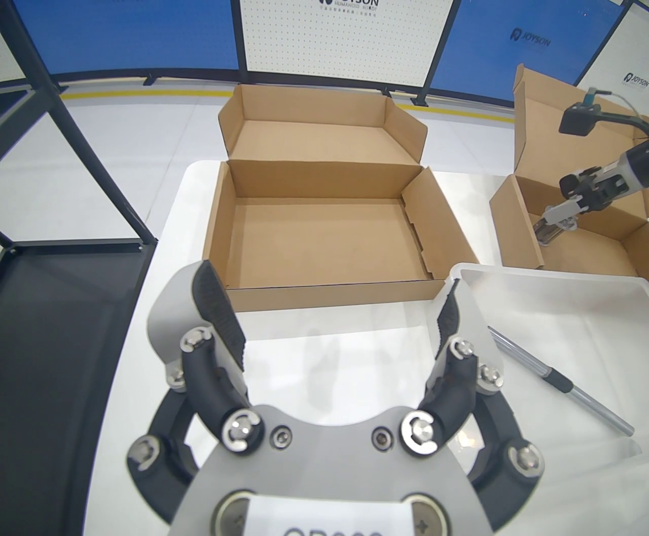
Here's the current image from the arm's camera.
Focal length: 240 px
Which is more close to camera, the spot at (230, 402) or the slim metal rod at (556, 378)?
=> spot at (230, 402)
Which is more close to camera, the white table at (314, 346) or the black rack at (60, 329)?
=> white table
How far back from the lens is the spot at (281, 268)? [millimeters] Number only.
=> 342
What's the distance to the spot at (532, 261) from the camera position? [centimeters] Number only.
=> 33.2
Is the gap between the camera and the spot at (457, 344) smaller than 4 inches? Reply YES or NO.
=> YES
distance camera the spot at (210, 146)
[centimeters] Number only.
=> 141.7
